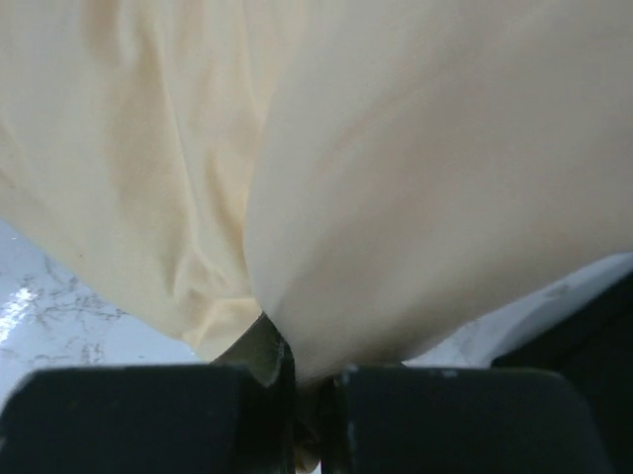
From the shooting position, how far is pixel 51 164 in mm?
205

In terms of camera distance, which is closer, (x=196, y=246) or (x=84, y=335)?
(x=196, y=246)

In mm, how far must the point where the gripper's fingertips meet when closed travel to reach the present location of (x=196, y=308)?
86

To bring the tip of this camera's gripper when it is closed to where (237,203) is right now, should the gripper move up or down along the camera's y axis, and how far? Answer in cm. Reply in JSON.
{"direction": "up", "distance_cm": 3.7}

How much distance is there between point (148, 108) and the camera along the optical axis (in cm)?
19.7

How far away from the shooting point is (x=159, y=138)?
0.20m

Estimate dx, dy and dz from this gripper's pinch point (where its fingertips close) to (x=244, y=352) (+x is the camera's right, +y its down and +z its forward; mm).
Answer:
(-13, 4, -66)

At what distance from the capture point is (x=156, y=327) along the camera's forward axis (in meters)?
0.22

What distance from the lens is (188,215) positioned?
7.93 inches

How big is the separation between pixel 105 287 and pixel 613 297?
271 mm

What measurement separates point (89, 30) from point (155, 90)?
3.9 centimetres

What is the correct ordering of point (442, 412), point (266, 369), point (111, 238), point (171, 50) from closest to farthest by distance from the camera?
point (442, 412) → point (266, 369) → point (171, 50) → point (111, 238)

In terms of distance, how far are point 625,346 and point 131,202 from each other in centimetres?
25.8

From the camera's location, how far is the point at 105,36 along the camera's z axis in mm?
186

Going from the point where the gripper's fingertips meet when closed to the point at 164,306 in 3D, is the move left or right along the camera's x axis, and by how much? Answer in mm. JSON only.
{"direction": "left", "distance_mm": 80}

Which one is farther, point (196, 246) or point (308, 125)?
point (196, 246)

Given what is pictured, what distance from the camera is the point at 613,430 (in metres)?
0.19

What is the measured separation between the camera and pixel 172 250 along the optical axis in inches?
8.06

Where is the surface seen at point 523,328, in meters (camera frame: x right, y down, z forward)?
(0.113, 0.049, 0.208)

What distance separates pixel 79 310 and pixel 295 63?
0.599 feet

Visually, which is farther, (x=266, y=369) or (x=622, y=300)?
(x=622, y=300)

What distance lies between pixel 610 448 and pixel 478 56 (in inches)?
7.82

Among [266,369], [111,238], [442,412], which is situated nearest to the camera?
[442,412]

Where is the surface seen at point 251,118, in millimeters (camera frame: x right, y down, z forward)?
(-29, -54, 176)

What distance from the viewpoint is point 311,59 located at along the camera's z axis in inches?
6.40

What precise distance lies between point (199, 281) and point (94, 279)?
2.57 inches

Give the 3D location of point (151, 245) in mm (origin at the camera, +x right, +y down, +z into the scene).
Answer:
(-87, 4, 206)
